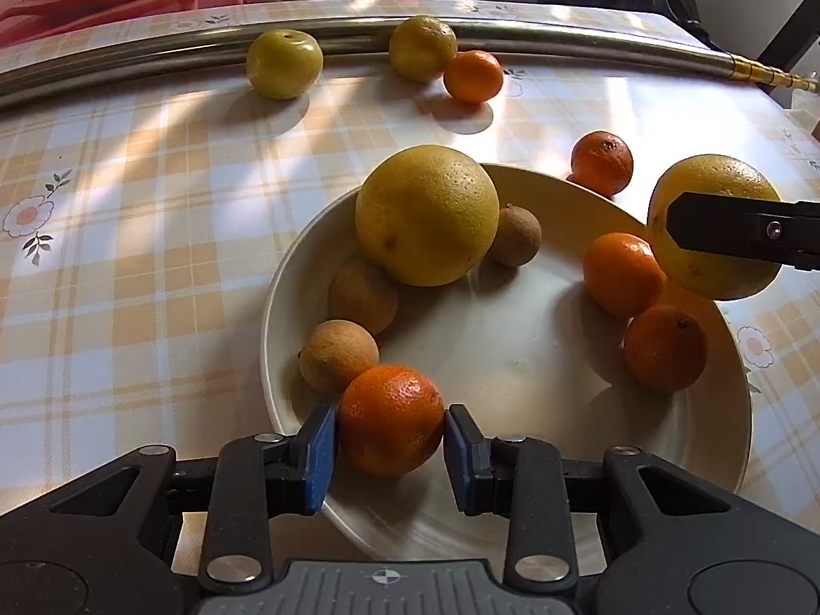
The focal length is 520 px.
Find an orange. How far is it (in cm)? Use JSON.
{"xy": [391, 409], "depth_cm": 13.4}
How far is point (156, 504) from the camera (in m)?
0.076
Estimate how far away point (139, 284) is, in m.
0.209
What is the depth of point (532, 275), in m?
0.232
